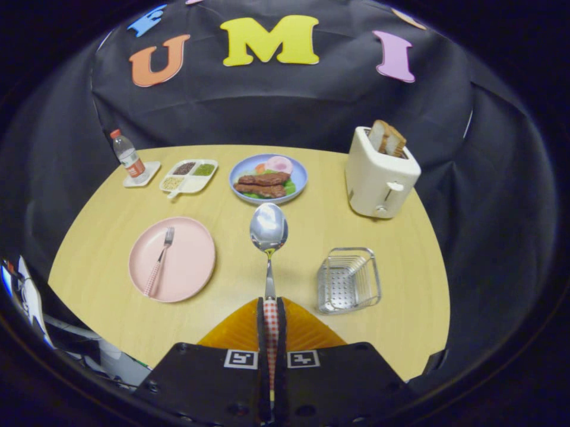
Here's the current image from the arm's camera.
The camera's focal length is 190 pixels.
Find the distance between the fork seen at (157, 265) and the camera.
12.2 inches.
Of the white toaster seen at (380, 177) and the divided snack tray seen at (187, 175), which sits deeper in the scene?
The divided snack tray.
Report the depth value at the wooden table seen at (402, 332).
9.1 inches.
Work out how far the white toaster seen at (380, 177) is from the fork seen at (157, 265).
19.3 inches.
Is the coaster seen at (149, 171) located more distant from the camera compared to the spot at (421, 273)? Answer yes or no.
Yes.
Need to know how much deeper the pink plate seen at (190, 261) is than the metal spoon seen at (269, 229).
6.3 inches.
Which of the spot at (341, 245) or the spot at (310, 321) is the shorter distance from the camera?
The spot at (310, 321).
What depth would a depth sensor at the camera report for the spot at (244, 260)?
13.9 inches.
